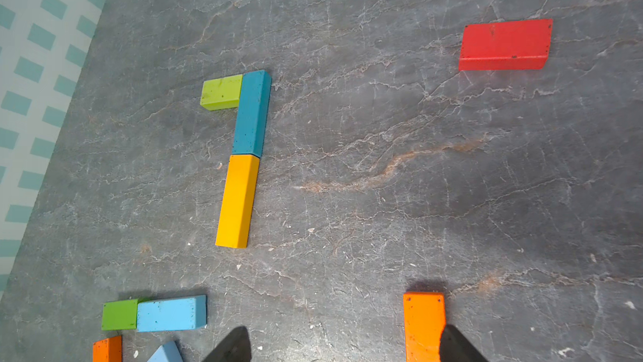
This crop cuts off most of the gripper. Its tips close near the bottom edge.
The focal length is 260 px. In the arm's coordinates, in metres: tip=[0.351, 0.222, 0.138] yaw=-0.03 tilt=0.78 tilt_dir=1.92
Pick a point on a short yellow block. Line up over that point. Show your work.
Short yellow block: pixel (238, 198)
Going straight down, the gripper lands at: (401, 306)
Gap right in the image ≈ -0.160 m
Gap up in the image ≈ 0.091 m
Image right, in the arm's axes = (cos(yaw), sin(yaw)) = (cos(-0.03), sin(-0.03)) = (1.000, -0.030)
Image up, in the arm's axes = (-sin(yaw), cos(yaw)) = (0.030, 1.000)
Move = gap right × image right + gap up × image up = -0.160 × (1.000, -0.030) + 0.091 × (0.030, 1.000) = (-0.157, 0.096) m
Target = tip + move = (0.351, 0.222) + (-0.157, 0.096) = (0.194, 0.318) m
Length of the move = √((-0.157)² + 0.096²) = 0.184 m
Already lined up (within 0.02 m)? 0.184 ≥ 0.02, so no
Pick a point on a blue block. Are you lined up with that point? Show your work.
Blue block: pixel (256, 81)
Going straight down, the gripper lands at: (401, 306)
Gap right in the image ≈ -0.144 m
Gap up in the image ≈ 0.212 m
Image right, in the arm's axes = (cos(yaw), sin(yaw)) = (cos(-0.03), sin(-0.03)) = (1.000, -0.030)
Image up, in the arm's axes = (-sin(yaw), cos(yaw)) = (0.030, 1.000)
Move = gap right × image right + gap up × image up = -0.144 × (1.000, -0.030) + 0.212 × (0.030, 1.000) = (-0.138, 0.216) m
Target = tip + move = (0.351, 0.222) + (-0.138, 0.216) = (0.213, 0.438) m
Length of the move = √((-0.138)² + 0.216²) = 0.256 m
Lined up (within 0.02 m)? 0.256 ≥ 0.02, so no
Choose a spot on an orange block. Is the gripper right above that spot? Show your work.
Orange block: pixel (108, 349)
Going straight down, the gripper lands at: (401, 306)
Gap right in the image ≈ -0.334 m
Gap up in the image ≈ -0.060 m
Image right, in the arm's axes = (cos(yaw), sin(yaw)) = (cos(-0.03), sin(-0.03)) = (1.000, -0.030)
Image up, in the arm's axes = (-sin(yaw), cos(yaw)) = (0.030, 1.000)
Move = gap right × image right + gap up × image up = -0.334 × (1.000, -0.030) + (-0.060) × (0.030, 1.000) = (-0.336, -0.050) m
Target = tip + move = (0.351, 0.222) + (-0.336, -0.050) = (0.015, 0.172) m
Length of the move = √((-0.336)² + (-0.050)²) = 0.340 m
Lined up (within 0.02 m)? 0.340 ≥ 0.02, so no
